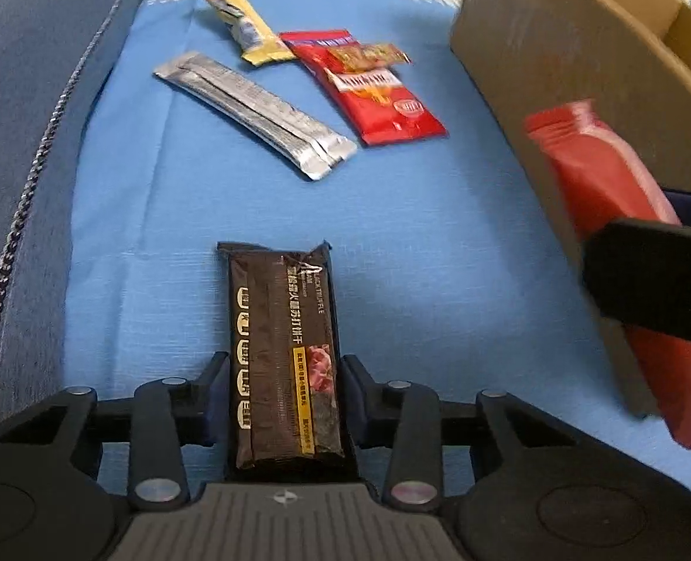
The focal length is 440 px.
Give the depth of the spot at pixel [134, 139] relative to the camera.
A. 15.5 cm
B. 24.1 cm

B

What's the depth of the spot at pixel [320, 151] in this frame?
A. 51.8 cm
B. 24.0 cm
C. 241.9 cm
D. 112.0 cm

B

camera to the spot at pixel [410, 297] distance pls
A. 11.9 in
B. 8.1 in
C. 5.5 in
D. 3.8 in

B

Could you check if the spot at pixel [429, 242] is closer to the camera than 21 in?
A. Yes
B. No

A

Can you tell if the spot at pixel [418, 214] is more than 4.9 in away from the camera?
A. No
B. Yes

B

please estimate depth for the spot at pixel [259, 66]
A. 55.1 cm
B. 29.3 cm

B

